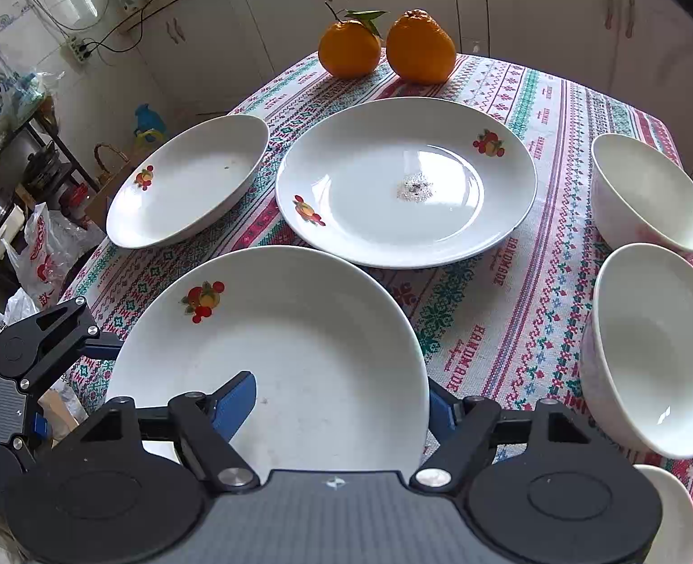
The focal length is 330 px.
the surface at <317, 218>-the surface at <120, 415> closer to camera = the surface at <120, 415>
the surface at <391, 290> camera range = 0.20 m
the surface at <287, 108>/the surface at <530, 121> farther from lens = the surface at <287, 108>
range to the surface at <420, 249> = 0.20 m
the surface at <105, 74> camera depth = 1.11 m
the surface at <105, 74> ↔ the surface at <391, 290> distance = 1.87 m
